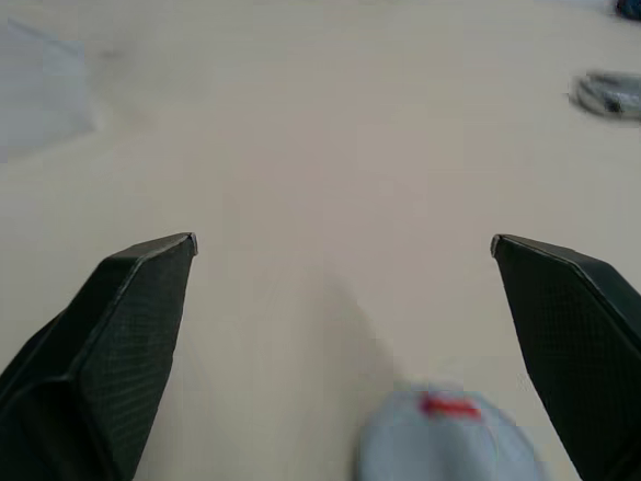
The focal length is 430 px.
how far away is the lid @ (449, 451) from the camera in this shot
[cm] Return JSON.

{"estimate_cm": 10.9}

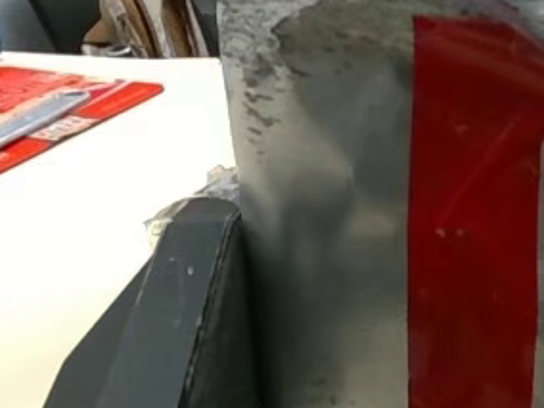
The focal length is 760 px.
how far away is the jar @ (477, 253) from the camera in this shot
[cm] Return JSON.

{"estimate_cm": 6.4}

